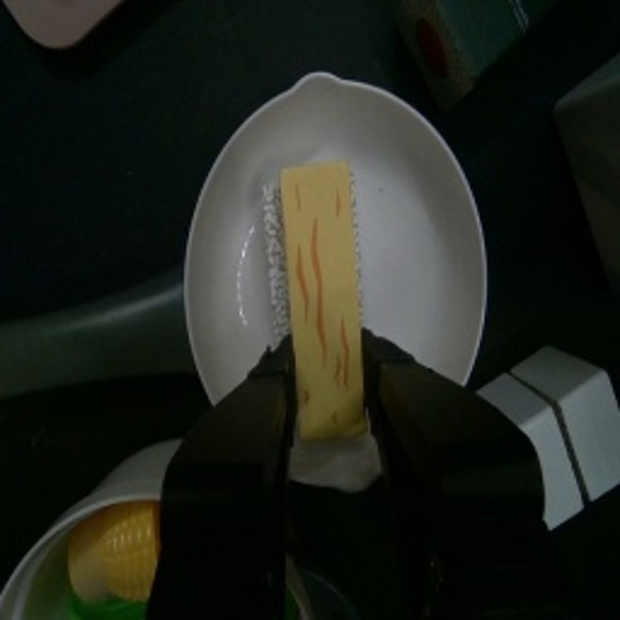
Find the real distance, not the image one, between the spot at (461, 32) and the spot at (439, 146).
2.9 centimetres
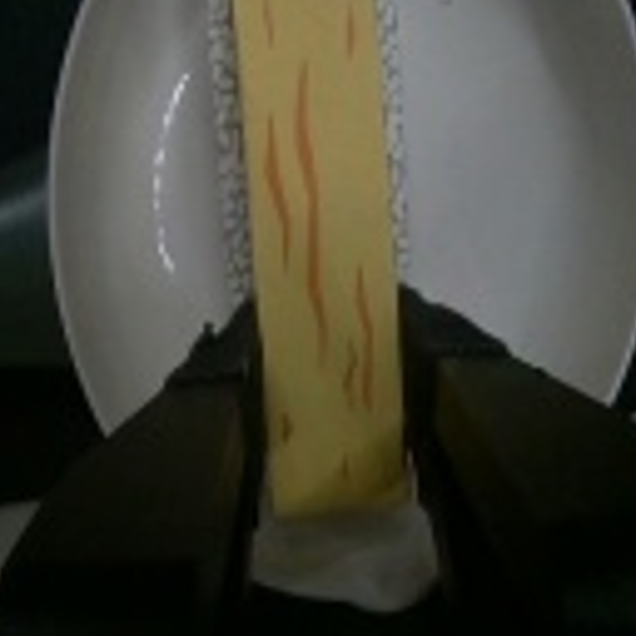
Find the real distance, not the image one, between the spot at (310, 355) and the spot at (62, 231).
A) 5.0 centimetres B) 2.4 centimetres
A)
